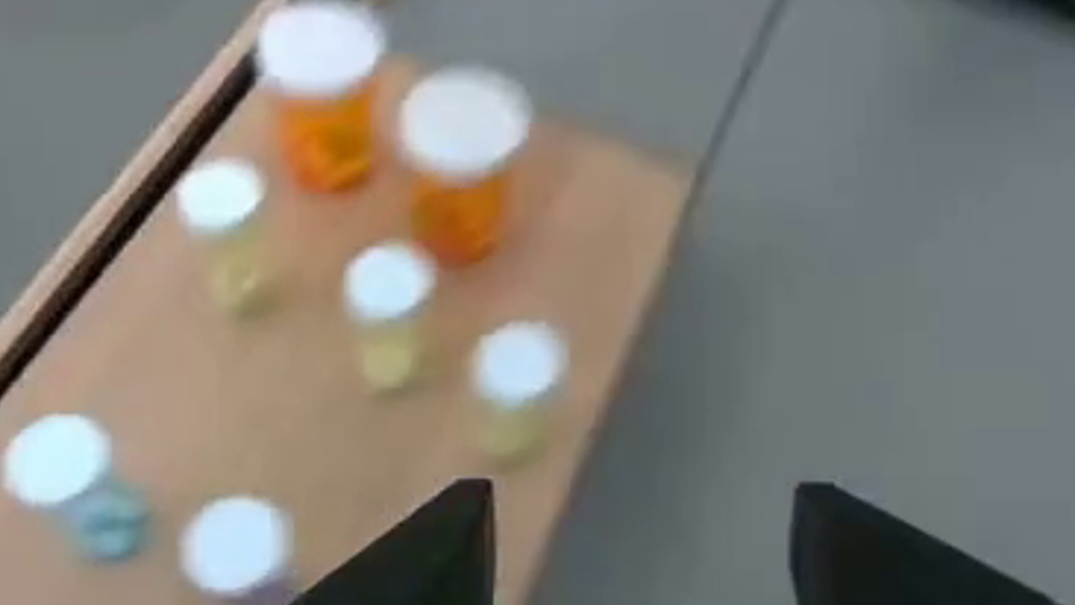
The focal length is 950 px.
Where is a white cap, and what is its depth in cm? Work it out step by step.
Location: (321, 36)
Endpoints: (259, 45), (383, 45)
Size in the image = 383 - 259 = 124 px
Actual size ~ 4.3 cm
Depth = focal length * actual size / size in the image = 950 * 4.3 / 124 = 32.9 cm
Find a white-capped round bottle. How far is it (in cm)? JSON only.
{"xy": [60, 459], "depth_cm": 27.0}
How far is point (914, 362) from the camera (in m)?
0.436
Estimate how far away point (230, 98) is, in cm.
41.3
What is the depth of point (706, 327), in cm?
42.8
